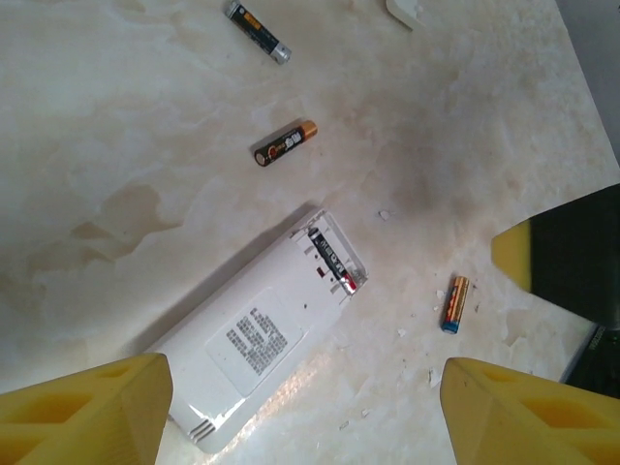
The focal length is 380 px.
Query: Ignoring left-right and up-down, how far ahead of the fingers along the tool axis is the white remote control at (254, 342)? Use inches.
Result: 2.6in
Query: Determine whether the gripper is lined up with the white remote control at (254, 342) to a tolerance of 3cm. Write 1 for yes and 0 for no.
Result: 0
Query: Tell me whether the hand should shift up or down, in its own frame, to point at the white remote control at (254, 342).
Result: down
